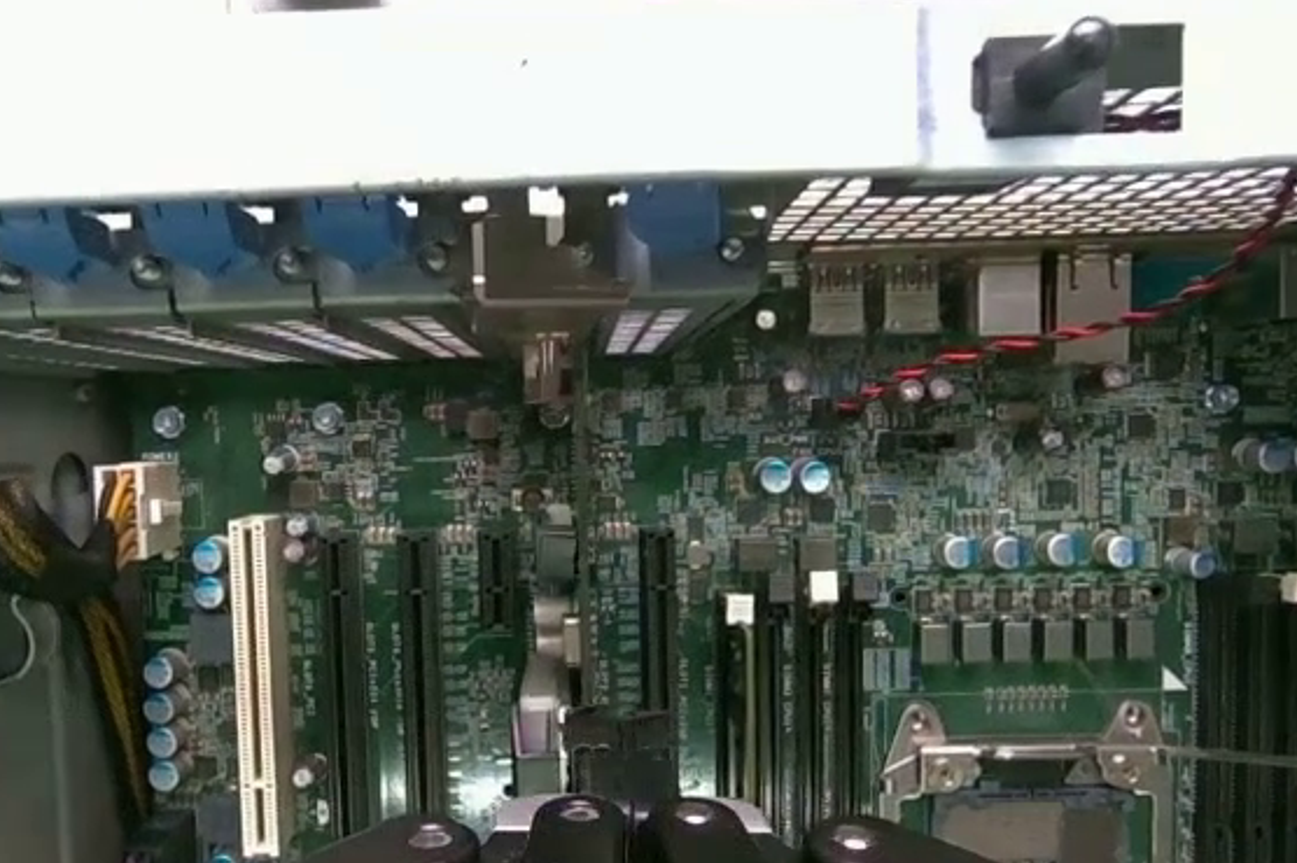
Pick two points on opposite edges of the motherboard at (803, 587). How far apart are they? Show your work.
Real size ≈ 27.2 cm
Edge pixels: (154, 561), (1199, 604)
Size in pixels = √((1199 - 154)² + (604 - 561)²) = 1046 px
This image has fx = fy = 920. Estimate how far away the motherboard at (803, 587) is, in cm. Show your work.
Depth = focal length × real size / size in pixels = 920 × 27.2 / 1046 = 23.9 cm
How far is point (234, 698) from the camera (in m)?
0.242
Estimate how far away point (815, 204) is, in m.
0.162
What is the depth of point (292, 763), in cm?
23.8
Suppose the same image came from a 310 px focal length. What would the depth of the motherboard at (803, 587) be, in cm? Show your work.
Depth = focal length × real size / size in pixels = 310 × 27.2 / 1046 = 8.1 cm
